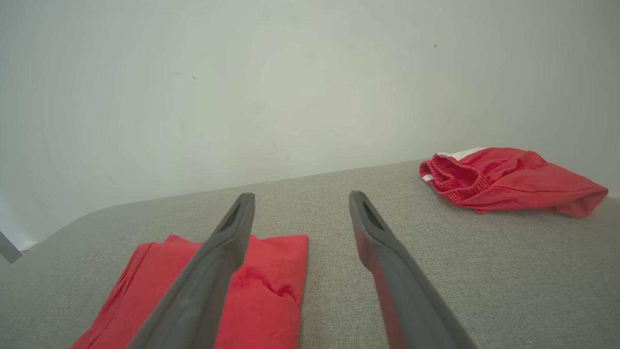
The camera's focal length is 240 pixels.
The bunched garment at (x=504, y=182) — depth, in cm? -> 28.5 cm.
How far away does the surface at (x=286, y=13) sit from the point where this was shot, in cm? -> 51.0 cm.
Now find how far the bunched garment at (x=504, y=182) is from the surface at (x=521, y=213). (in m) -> 0.044 m.
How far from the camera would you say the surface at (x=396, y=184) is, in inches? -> 15.4 in.
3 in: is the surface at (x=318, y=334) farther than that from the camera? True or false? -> True.
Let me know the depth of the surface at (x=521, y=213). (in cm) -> 28.1 cm.
